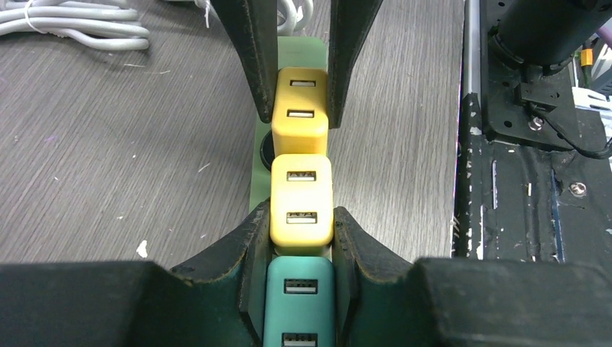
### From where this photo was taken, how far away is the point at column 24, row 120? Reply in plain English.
The point at column 24, row 120 appears at a camera distance of 0.225 m.

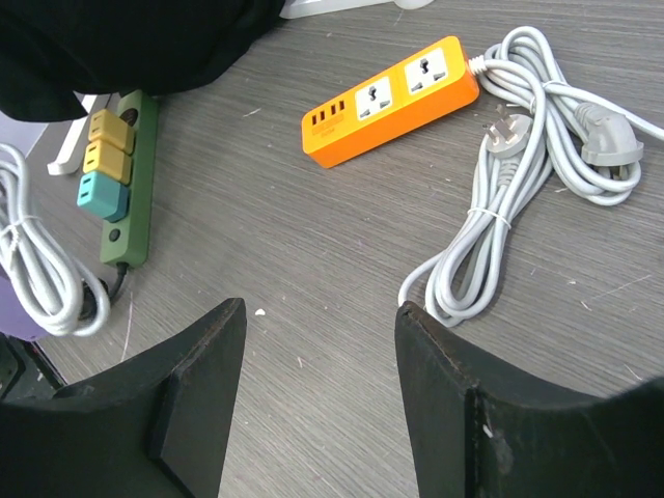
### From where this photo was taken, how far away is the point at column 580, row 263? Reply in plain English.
The point at column 580, row 263 appears at a camera distance of 0.309 m.

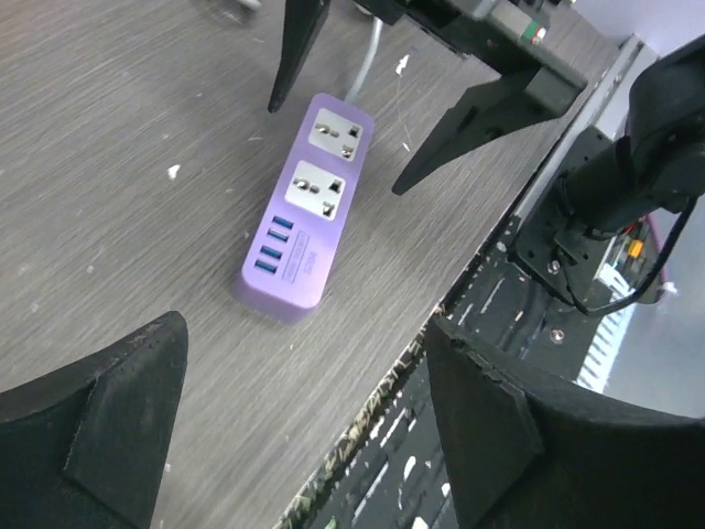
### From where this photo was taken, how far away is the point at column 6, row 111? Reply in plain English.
The point at column 6, row 111 appears at a camera distance of 0.271 m.

